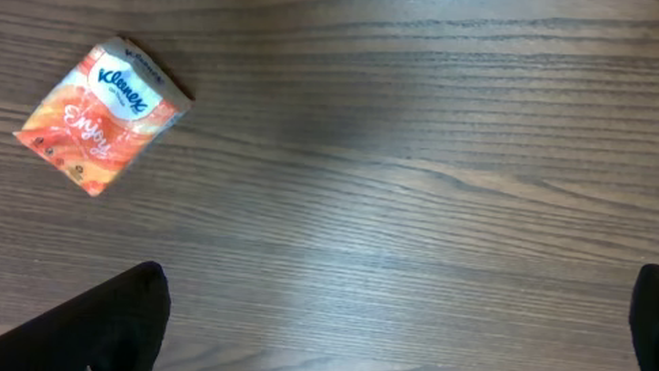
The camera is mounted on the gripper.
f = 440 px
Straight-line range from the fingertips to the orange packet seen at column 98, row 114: 21.1 centimetres.
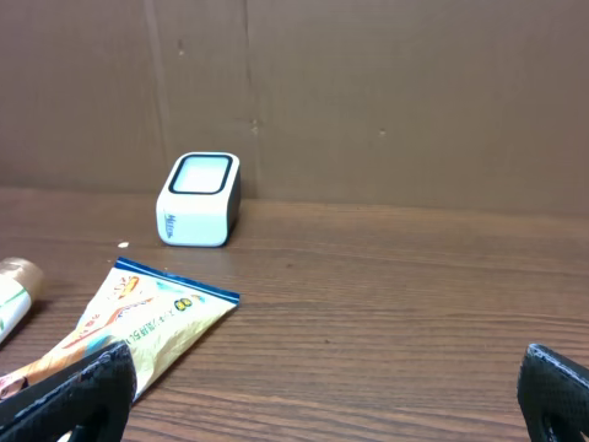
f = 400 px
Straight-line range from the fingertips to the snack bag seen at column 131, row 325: 24.9 centimetres.
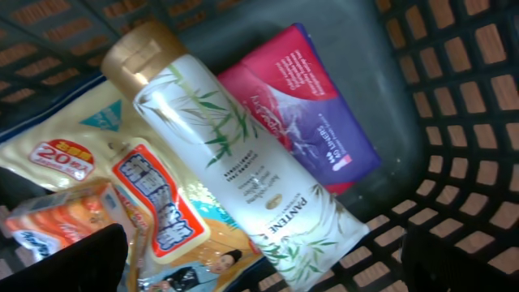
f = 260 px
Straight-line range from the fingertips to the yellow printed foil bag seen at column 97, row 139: 15.9 centimetres.
